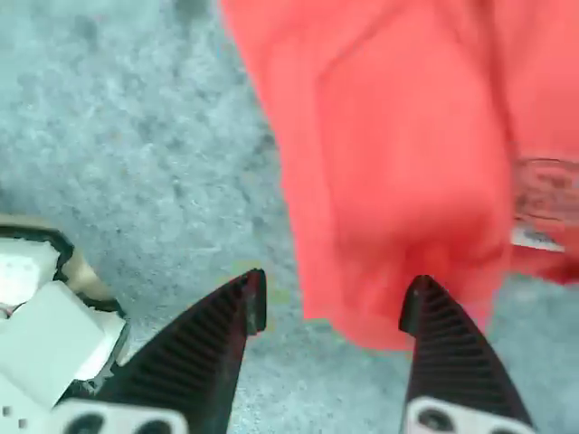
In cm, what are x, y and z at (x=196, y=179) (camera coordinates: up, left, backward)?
(1.5, 4.0, -18.7)

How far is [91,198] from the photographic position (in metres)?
0.203

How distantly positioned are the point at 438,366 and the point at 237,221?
0.407ft

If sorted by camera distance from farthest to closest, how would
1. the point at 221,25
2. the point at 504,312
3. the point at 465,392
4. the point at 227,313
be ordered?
the point at 504,312, the point at 221,25, the point at 227,313, the point at 465,392

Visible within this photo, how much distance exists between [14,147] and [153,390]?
16.6cm

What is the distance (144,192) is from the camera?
19.6 cm

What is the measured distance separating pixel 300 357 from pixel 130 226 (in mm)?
119

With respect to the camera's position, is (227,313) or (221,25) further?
(221,25)

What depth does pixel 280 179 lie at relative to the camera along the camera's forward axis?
0.180m

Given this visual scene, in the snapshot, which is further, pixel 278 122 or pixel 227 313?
pixel 278 122

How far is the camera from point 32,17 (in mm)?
162

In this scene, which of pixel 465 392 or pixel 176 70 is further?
pixel 176 70

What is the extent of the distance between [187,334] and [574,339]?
0.195 metres

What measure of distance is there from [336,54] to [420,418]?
0.382 feet

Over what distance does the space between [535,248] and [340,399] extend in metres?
0.145

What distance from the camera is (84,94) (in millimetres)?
175

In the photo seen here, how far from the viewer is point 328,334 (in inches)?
8.79

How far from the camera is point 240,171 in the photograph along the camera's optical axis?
7.13 inches

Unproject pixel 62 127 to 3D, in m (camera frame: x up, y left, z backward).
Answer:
(0.039, 0.100, -0.185)

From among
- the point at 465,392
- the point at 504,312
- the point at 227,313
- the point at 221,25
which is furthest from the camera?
the point at 504,312

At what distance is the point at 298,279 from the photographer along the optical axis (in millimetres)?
208

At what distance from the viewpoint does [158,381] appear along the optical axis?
85 mm

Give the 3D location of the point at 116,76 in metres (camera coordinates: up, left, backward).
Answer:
(0.056, 0.069, -0.168)
